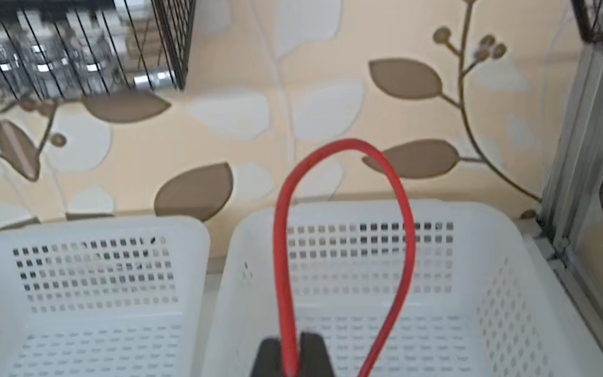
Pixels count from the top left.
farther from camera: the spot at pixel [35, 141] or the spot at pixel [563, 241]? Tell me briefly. I think the spot at pixel [563, 241].
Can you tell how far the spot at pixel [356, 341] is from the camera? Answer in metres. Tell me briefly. Somewhere near 0.485 m.
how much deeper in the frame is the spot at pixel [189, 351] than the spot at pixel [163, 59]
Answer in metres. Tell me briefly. The spot at pixel [189, 351] sits 0.136 m further back.
